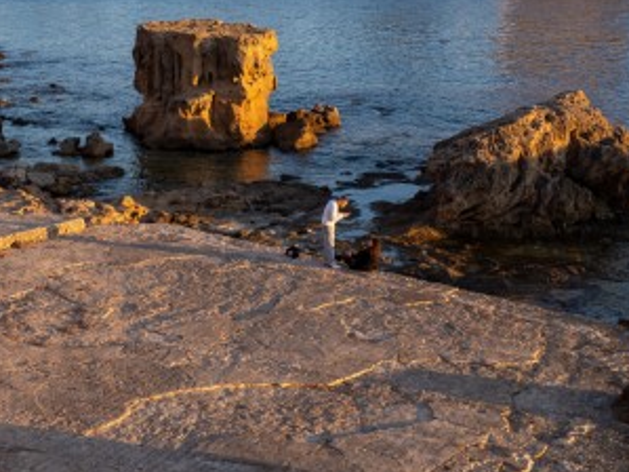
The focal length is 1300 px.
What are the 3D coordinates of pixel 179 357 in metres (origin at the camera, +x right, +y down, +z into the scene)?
(-1.96, 1.76, 18.92)

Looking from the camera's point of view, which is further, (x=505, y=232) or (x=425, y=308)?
(x=505, y=232)

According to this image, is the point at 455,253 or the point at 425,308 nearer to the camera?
the point at 425,308

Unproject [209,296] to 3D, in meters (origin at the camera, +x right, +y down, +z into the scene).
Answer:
(-1.75, 1.00, 21.61)

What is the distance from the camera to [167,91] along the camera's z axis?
37222 millimetres

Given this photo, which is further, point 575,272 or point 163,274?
point 575,272

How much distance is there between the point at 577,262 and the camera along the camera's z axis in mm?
27507

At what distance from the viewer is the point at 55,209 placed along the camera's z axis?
93.2 feet

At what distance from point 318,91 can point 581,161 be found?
1813cm

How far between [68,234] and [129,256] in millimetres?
1902

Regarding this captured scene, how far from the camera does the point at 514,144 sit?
29.6 metres

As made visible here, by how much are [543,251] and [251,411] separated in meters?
12.3

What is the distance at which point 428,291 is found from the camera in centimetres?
2293

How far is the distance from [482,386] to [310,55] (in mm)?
38476

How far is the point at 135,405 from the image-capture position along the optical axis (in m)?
17.3

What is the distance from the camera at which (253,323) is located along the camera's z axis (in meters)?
20.5

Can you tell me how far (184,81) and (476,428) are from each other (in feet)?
70.0

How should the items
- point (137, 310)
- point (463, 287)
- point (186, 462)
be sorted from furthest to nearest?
point (463, 287) > point (137, 310) > point (186, 462)

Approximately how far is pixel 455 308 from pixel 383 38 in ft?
131

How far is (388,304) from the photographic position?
71.9 feet

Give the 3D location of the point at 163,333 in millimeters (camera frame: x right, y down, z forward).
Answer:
(-2307, 1493, 19814)

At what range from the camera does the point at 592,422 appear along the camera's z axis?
18.3m

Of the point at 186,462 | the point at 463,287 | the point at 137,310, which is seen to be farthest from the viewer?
the point at 463,287
